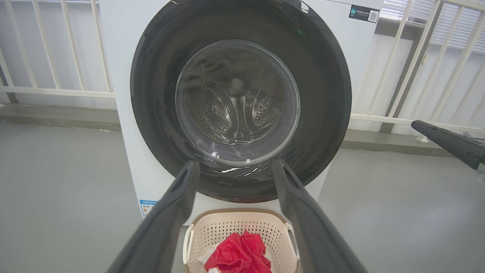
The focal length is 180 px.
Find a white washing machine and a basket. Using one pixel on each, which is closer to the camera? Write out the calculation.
White washing machine: at (235, 70), depth ≈ 44.5 cm
Basket: at (214, 225), depth ≈ 57.2 cm
Depths: 44.5 < 57.2
Answer: white washing machine
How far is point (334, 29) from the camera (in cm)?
39.2
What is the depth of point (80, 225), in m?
0.61
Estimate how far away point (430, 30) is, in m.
1.16
